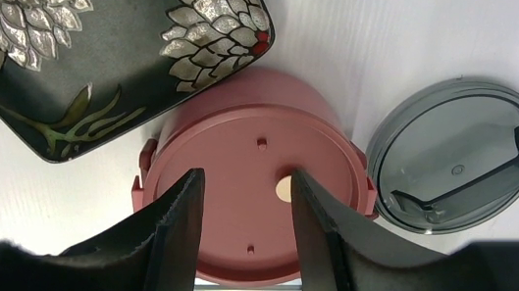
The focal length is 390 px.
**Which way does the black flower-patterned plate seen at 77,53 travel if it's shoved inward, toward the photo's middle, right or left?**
Right

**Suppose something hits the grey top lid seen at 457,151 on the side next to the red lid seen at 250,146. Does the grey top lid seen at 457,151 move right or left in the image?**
Right

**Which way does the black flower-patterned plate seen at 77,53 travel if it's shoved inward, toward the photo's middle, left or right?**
Right

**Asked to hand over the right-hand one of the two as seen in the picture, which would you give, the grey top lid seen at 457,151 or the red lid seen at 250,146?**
The grey top lid

